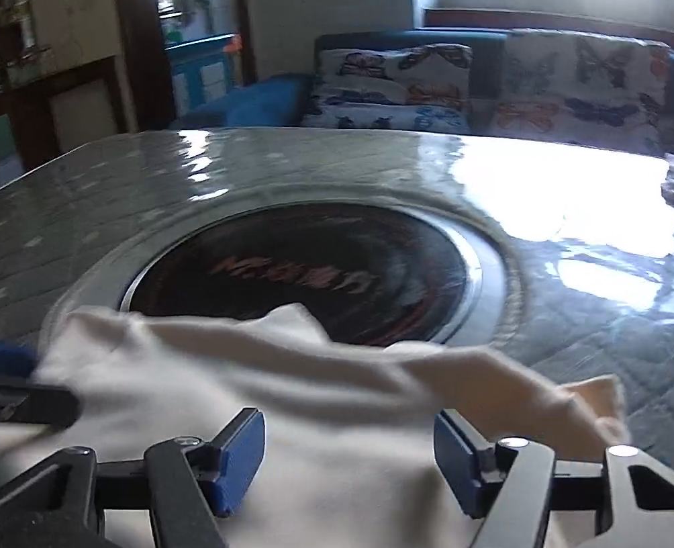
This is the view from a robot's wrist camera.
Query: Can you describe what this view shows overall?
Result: A gripper is in front of a piece of cream fabric on a table with a shiny, grey patterned surface. A round dark panel with reddish lettering is set into the table behind the fabric. In the background there is a blue sofa with butterfly-patterned covers.
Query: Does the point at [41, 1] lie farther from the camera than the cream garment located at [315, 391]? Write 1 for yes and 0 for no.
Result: 1
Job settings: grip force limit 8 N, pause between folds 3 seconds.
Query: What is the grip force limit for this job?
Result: The grip force limit is 8 N.
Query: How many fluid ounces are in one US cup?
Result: 8 fluid ounces
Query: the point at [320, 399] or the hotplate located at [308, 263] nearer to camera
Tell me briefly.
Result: The point at [320, 399], by the look of it.
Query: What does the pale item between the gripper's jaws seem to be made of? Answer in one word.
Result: Fabric
